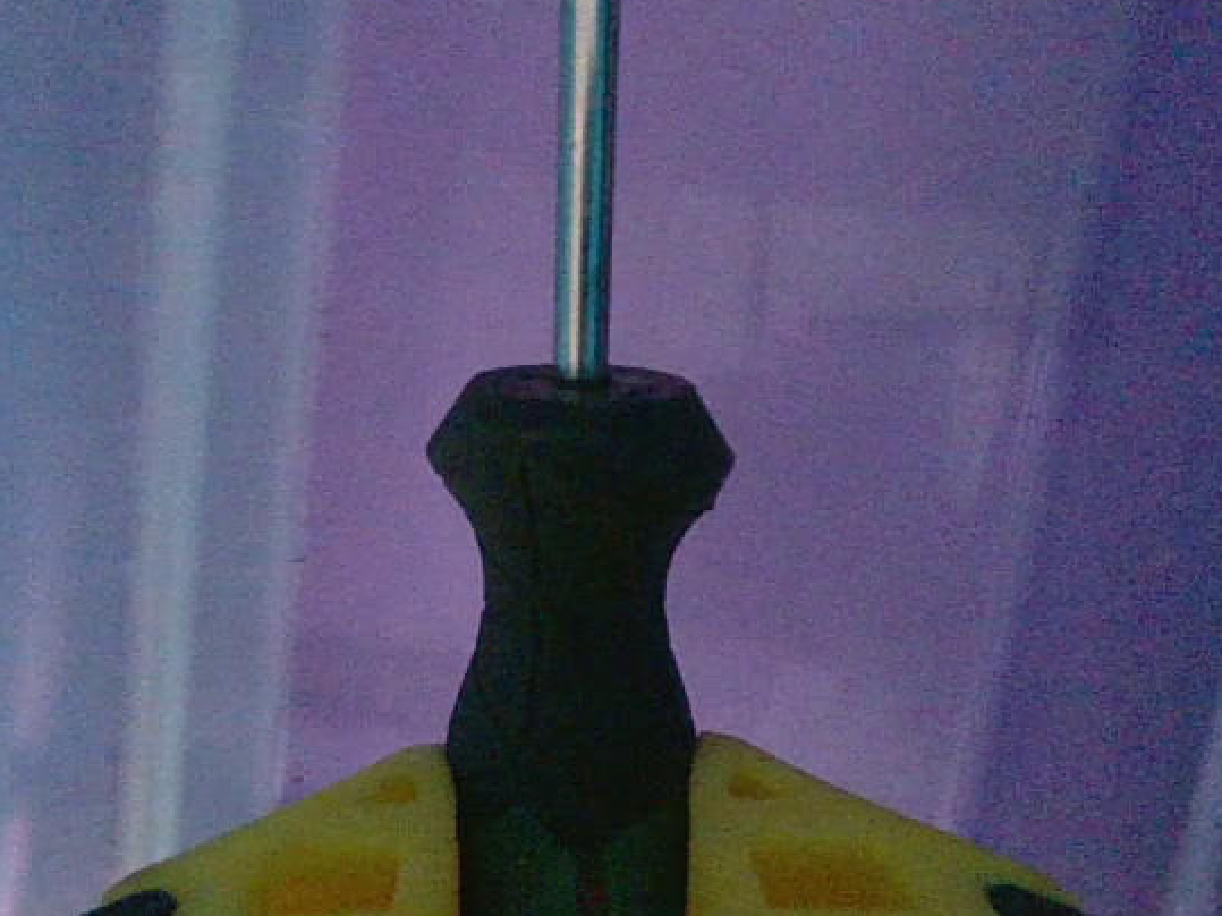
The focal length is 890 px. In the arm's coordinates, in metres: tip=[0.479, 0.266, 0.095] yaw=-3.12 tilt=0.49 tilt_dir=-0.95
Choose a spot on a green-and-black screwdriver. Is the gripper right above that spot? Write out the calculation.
Green-and-black screwdriver: pixel (574, 595)
Spot straight below the gripper: (574, 794)
Gap right in the image: about 0.004 m
Gap up in the image: about 0.024 m
Image right, in the arm's axes = (cos(yaw), sin(yaw)) = (cos(-3.12), sin(-3.12)) = (-1.000, -0.022)
Image up, in the arm's axes = (-sin(yaw), cos(yaw)) = (0.022, -1.000)
Move = gap right * image right + gap up * image up = 0.004 * (-1.000, -0.022) + 0.024 * (0.022, -1.000) = (-0.003, -0.024) m
New position = tip + move = (0.479, 0.266) + (-0.003, -0.024) = (0.476, 0.242) m
Length of the move = sqrt((-0.003)^2 + (-0.024)^2) = 0.024 m
Lined up (within 0.02 m)? 0.024 >= 0.02, so no
